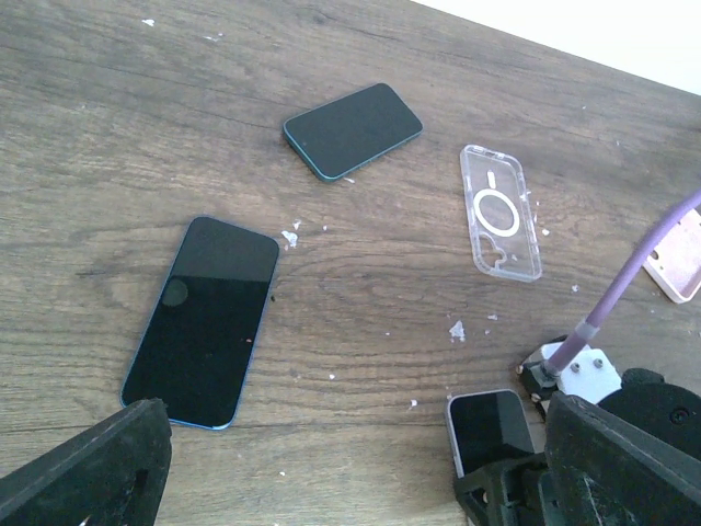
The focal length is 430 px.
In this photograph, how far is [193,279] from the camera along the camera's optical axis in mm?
304

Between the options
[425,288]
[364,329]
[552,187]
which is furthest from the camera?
[552,187]

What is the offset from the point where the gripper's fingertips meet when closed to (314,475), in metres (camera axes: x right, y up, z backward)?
(-0.028, -0.105, -0.192)

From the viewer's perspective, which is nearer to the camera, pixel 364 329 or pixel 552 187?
pixel 364 329

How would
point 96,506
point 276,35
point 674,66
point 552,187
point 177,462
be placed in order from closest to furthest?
point 96,506 → point 177,462 → point 276,35 → point 552,187 → point 674,66

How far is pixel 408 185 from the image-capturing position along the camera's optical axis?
0.422m

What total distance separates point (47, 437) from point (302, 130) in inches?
11.73

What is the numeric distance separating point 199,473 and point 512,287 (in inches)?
12.19

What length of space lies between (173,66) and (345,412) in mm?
335

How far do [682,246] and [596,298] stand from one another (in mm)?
192

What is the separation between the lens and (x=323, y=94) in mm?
433

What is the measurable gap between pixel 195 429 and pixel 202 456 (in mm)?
17

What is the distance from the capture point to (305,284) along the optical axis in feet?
1.120

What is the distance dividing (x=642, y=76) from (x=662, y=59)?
33 mm

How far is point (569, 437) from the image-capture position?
0.278ft

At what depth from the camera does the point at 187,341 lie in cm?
28.6

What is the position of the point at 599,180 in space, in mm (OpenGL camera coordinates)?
(309, 109, -538)

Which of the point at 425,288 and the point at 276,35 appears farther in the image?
the point at 276,35

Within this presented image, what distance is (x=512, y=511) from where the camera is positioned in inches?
9.44

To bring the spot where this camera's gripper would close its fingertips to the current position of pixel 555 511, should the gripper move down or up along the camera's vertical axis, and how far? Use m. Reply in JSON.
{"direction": "down", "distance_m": 0.094}

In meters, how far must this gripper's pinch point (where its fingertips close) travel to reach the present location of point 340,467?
0.225

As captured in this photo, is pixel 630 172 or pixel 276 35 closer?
pixel 276 35

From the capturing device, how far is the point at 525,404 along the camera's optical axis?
0.366 meters

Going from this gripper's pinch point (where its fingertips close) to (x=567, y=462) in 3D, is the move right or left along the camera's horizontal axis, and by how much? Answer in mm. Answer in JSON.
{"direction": "right", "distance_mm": 42}

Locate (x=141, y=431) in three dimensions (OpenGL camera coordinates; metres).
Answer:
(-0.042, -0.032, -0.083)

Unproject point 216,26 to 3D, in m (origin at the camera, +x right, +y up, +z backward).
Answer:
(-0.137, 0.237, -0.421)

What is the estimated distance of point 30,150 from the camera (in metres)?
0.309
